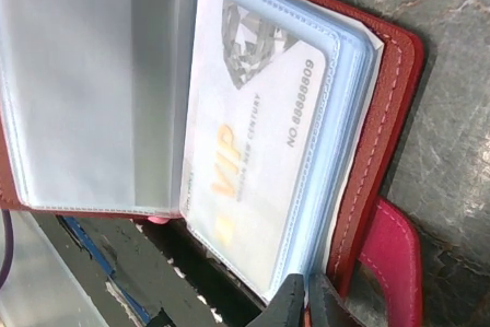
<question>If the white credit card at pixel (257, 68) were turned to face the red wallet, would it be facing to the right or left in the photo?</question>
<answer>right</answer>
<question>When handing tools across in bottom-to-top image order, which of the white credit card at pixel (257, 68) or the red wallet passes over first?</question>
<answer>the red wallet</answer>
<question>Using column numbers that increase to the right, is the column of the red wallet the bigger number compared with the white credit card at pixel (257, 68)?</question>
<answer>yes</answer>
